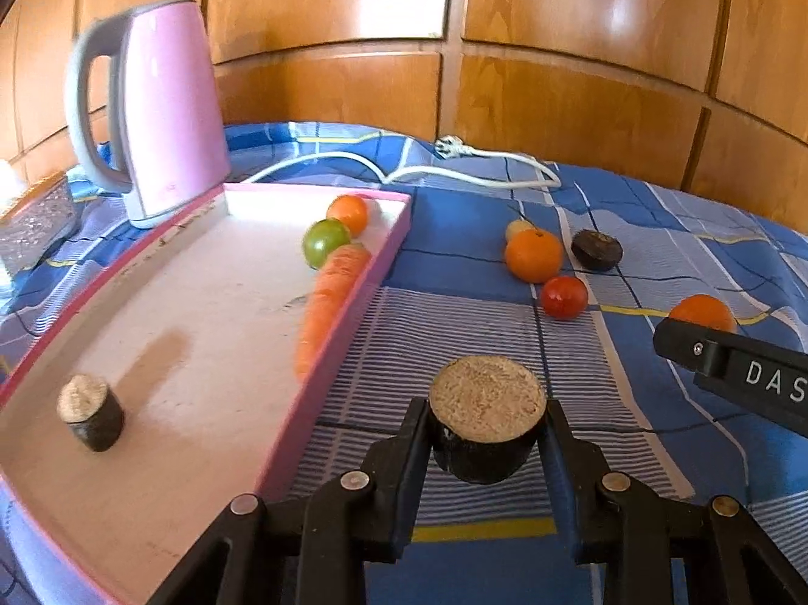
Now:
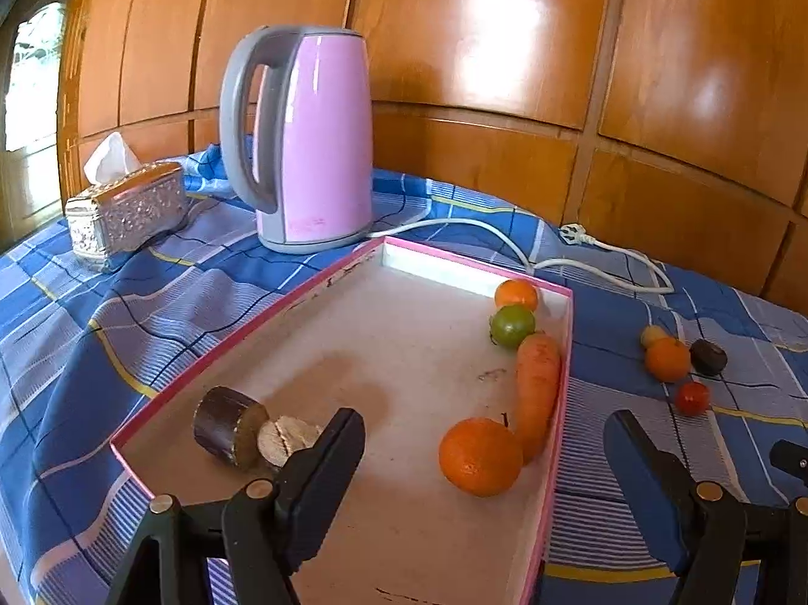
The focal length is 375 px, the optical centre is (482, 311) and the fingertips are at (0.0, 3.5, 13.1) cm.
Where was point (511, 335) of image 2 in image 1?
[323, 253]
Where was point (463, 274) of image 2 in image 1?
[297, 203]
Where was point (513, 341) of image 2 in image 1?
[326, 259]
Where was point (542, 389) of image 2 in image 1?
[323, 303]
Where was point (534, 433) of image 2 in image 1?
[304, 355]
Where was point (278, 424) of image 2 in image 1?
[71, 384]
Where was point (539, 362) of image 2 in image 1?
[330, 274]
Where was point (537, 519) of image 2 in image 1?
[265, 457]
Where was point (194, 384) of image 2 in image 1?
[35, 369]
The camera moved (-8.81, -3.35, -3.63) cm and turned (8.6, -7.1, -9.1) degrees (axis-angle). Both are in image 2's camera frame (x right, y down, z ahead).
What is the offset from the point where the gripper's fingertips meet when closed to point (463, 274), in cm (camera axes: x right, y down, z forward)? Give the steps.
In image 1: (297, 203)
Lens distortion: too large to triangulate
Estimated depth ≈ 34.1 cm
Right of the camera = (x - centre x) · depth / focal length = (463 - 482) · 34.1 / 375 = -1.7 cm
Down from the camera = (y - centre y) · depth / focal length = (274 - 311) · 34.1 / 375 = -3.4 cm
From the fingertips = (right, down, depth) - fingertips = (-1.7, -3.4, 34.1) - (0.0, 3.5, 13.1) = (-1.7, -6.9, 21.0) cm
Between the fingers? no
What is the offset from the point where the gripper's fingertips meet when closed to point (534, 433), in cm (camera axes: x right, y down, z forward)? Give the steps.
In image 1: (304, 355)
Lens distortion: too large to triangulate
Estimated depth ≈ 18.8 cm
Right of the camera ≈ 2.7 cm
Down from the camera ≈ 6.4 cm
From the fingertips = (right, down, depth) - fingertips = (2.7, 6.4, 18.8) - (0.0, 3.5, 13.1) = (2.7, 2.9, 5.7) cm
Between the fingers? no
